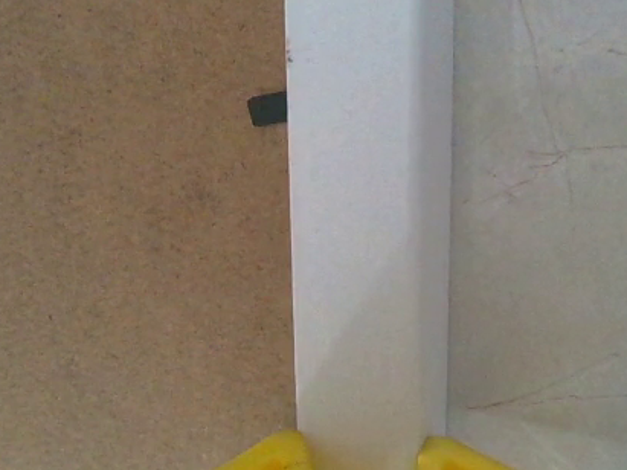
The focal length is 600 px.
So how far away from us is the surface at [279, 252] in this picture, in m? 0.114
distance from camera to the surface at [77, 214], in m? 0.131
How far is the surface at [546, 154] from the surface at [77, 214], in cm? 9.6
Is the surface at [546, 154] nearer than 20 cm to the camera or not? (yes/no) Yes.
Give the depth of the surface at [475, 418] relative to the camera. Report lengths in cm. 10.5
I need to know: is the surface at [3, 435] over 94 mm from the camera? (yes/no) Yes.
